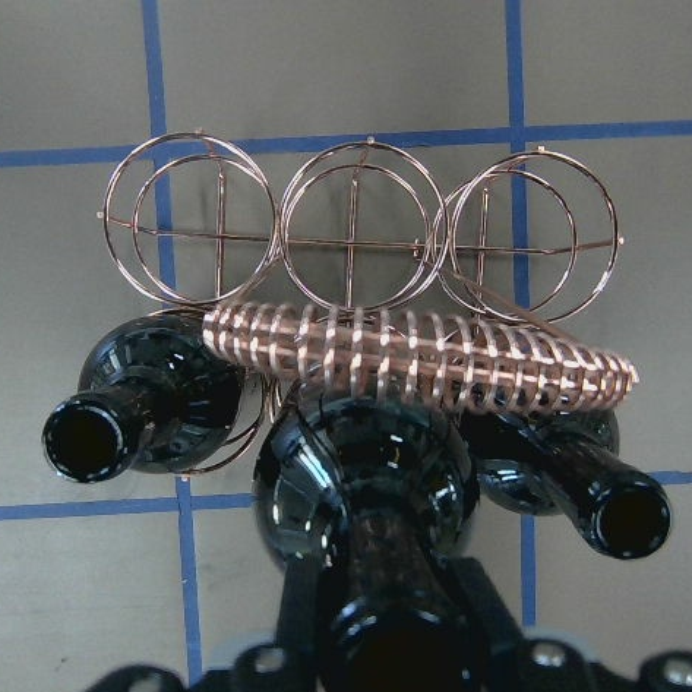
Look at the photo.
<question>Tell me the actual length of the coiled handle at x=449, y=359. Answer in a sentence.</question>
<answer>Tip to tip, the coiled handle at x=449, y=359 measures about 94 mm.</answer>
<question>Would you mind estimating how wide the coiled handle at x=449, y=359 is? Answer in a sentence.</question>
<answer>Edge to edge, the coiled handle at x=449, y=359 spans 18 mm.</answer>
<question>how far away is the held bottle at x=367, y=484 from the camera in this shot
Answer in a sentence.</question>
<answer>From the viewpoint of this photo, the held bottle at x=367, y=484 is 182 mm away.</answer>
